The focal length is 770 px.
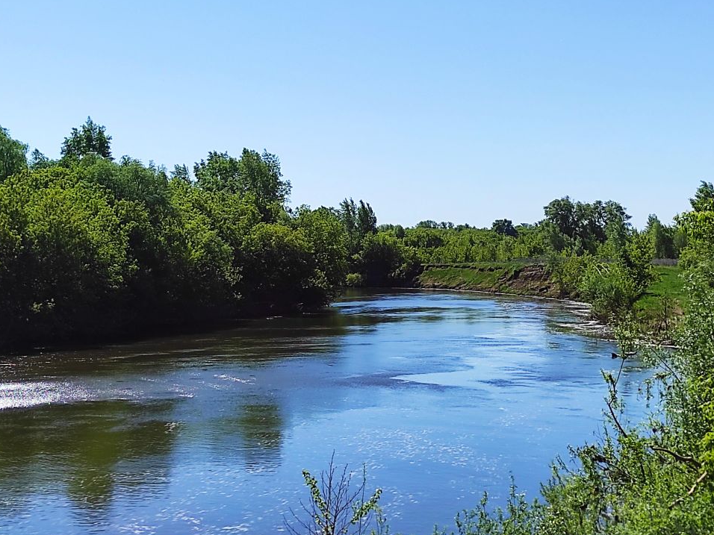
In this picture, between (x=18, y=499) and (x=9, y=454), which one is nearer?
(x=18, y=499)

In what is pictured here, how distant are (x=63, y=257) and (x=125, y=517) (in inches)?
1341

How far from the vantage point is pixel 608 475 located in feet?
43.2

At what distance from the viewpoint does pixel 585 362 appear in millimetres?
39726

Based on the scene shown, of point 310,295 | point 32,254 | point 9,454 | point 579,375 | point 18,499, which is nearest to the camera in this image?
point 18,499

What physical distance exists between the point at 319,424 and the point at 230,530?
994 cm

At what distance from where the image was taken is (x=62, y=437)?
24.6 m

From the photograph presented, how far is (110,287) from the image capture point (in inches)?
2042

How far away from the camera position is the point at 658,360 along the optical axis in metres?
16.1

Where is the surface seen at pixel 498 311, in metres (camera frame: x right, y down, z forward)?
(13.84, 4.32, 75.49)

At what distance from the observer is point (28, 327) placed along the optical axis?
153 feet

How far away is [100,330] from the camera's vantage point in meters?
52.0

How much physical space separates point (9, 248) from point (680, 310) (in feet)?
142

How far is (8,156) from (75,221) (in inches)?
1087

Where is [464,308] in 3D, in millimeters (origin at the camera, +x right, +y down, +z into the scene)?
(11004, 4199, 78728)

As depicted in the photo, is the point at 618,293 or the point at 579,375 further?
the point at 618,293

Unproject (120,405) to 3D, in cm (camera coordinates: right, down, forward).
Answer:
(-908, 531, 2955)

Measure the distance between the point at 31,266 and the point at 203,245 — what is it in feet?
62.7

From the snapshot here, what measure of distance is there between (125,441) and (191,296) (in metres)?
38.1

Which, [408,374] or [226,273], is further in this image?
[226,273]

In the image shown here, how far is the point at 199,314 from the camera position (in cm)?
6321

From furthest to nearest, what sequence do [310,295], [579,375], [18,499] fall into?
[310,295] → [579,375] → [18,499]

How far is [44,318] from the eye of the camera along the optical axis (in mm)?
47245
